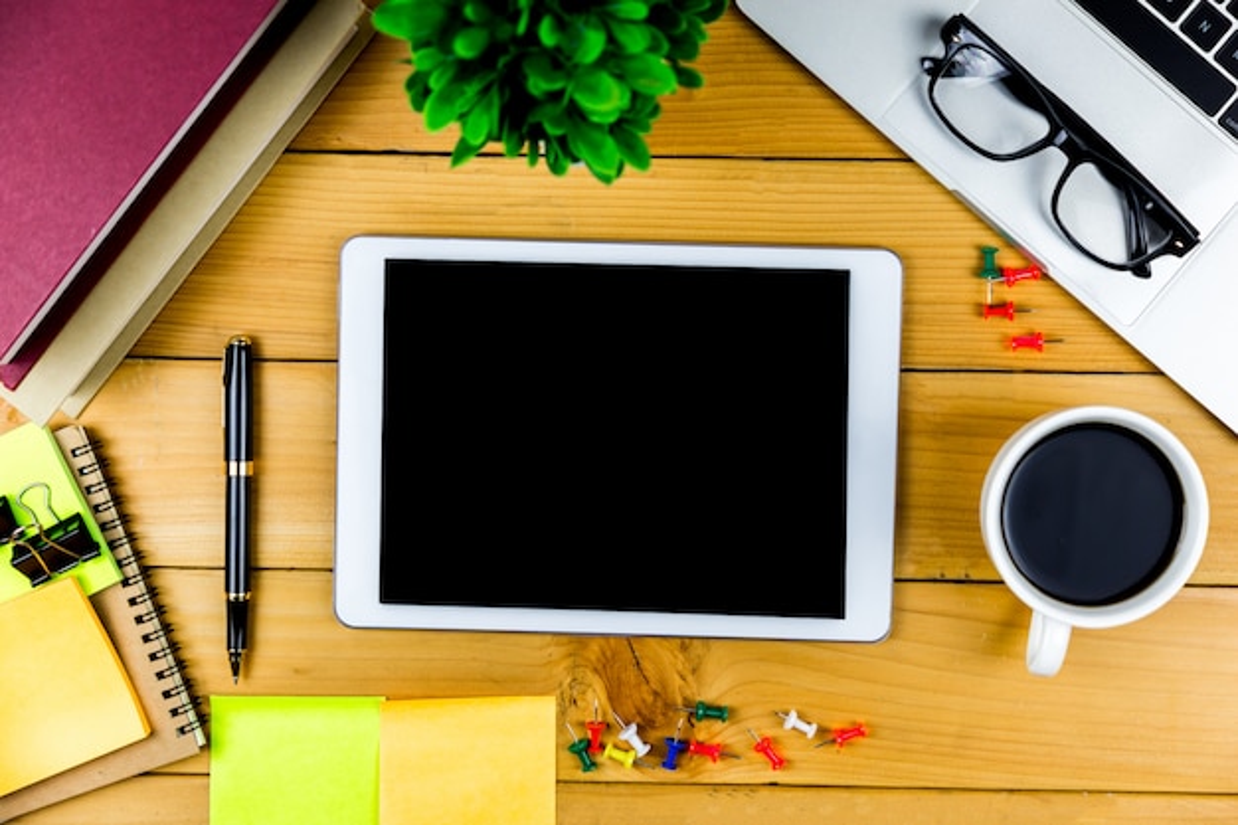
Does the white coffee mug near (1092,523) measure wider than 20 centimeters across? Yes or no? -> No.
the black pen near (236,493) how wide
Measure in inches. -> Approx. 0.4 inches.
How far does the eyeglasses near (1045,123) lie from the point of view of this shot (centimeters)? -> Approx. 61.4 centimeters.
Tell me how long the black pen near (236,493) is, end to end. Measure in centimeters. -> Approx. 14.9 centimeters.
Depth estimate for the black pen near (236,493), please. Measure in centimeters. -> Approx. 64.1 centimeters.
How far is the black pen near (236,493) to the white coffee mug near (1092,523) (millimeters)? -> Approx. 363 millimeters.
